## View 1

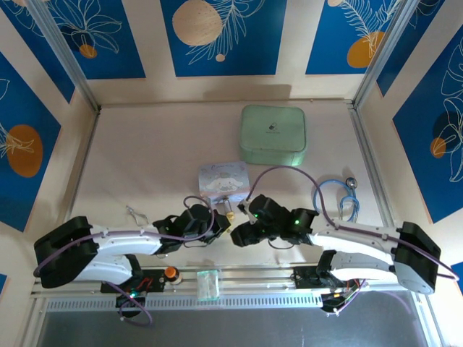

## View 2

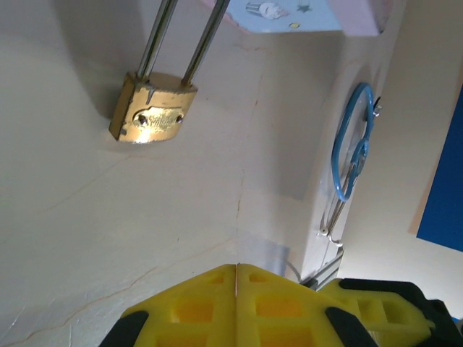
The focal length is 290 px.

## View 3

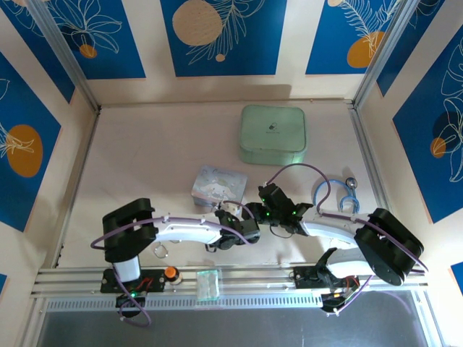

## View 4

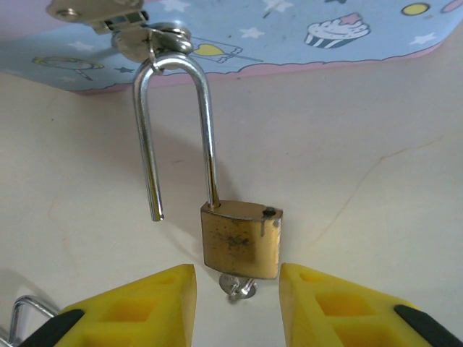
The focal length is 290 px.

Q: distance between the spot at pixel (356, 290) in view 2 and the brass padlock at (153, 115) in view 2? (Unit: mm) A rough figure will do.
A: 125 millimetres
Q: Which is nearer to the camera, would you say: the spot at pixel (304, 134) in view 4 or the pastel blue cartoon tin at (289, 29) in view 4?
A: the pastel blue cartoon tin at (289, 29) in view 4
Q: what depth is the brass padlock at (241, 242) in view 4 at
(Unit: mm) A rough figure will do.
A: 103 millimetres
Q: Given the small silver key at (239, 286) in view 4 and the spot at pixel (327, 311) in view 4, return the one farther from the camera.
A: the small silver key at (239, 286) in view 4
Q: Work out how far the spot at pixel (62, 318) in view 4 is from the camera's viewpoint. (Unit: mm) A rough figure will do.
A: 61 millimetres
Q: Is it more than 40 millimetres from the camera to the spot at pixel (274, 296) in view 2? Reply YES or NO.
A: YES
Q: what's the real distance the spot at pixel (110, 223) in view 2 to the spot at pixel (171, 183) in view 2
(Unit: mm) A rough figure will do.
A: 37 millimetres
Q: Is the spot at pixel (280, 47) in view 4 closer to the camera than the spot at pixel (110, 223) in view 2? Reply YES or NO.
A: YES
